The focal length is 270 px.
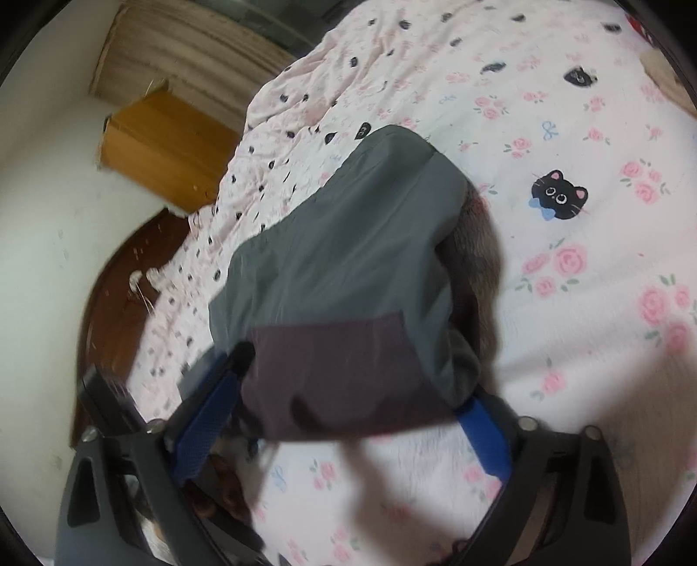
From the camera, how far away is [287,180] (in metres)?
0.506

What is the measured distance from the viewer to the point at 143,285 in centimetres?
131.6

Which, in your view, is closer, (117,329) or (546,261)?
(546,261)

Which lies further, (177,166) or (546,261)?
(177,166)

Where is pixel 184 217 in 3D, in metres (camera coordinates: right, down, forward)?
(-1.185, -0.572, 1.720)

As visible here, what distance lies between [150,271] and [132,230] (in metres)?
0.420

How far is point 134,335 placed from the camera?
3.895 ft

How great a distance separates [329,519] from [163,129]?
7.148ft

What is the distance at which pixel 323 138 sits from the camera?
439mm

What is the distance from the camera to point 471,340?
10.0 centimetres

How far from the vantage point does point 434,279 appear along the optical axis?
3.78 inches

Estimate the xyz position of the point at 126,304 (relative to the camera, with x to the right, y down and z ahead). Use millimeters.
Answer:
(-1294, 71, 1230)

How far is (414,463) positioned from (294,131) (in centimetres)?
80.7

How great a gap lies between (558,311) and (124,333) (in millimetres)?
1729

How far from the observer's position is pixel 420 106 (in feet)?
0.738

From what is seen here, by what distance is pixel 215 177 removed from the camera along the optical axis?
5.166 ft

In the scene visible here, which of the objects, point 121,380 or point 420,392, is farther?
point 121,380
